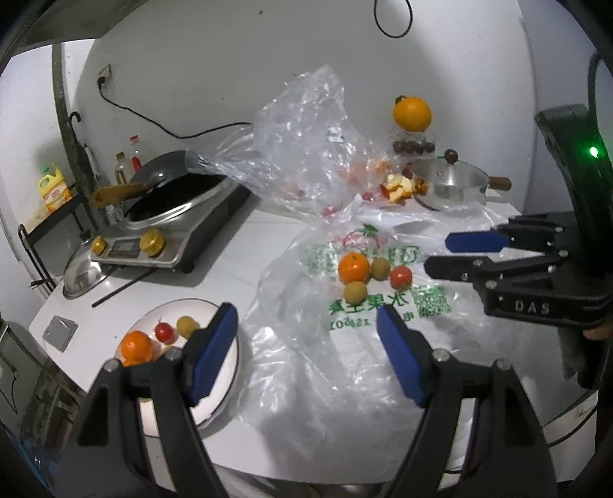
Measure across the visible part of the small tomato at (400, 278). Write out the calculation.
Actual span ~ 3.0 cm
Opposite edges: (399, 291), (402, 265)
Span in pixels = sqrt((402 - 399)**2 + (291 - 265)**2) = 26 px
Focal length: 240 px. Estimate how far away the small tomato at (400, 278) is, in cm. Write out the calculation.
Depth = focal length * actual span / span in pixels = 240 * 3.0 / 26 = 27.7 cm
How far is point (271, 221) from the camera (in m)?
0.464
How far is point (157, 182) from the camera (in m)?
0.437
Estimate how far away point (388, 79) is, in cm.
49.6
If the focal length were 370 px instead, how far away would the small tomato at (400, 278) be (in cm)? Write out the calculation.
Depth = focal length * actual span / span in pixels = 370 * 3.0 / 26 = 42.7 cm
